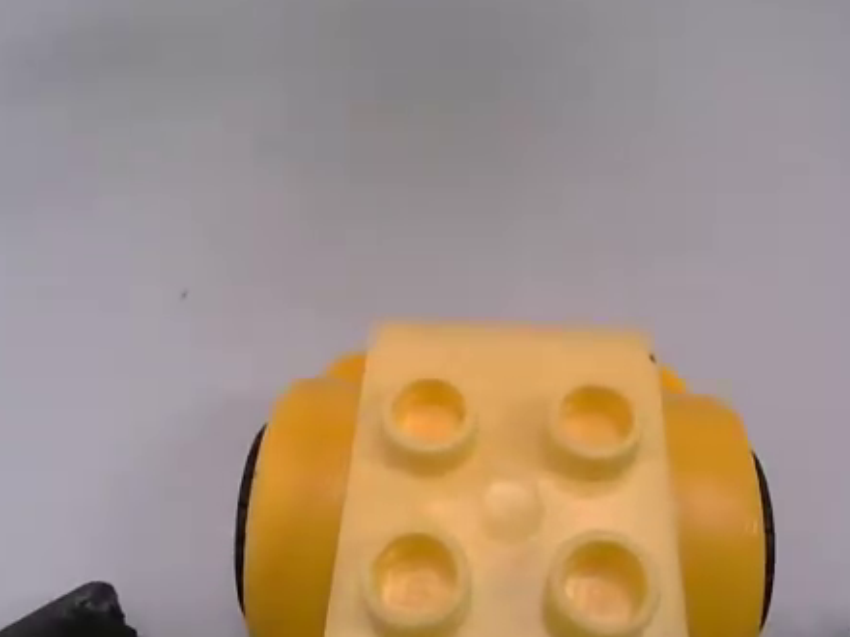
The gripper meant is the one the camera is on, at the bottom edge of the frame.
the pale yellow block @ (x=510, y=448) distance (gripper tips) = 0.032 meters
